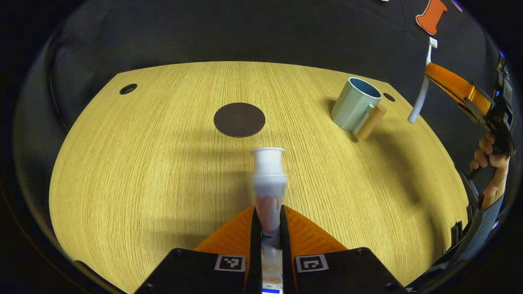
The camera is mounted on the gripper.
The dark round coaster near (240, 117): how wide (centimetres)? Reply in plain English.
Answer: 9.8 cm wide.
How far does the cup near (358, 101) sit from the dark round coaster near (240, 117) (centimetres)? Reply in plain English.
Answer: roughly 22.8 cm
In terms of distance to the camera, which is greater: the cup near (358, 101) or the white toothpaste tube? Reply in plain English.
Answer: That would be the cup.
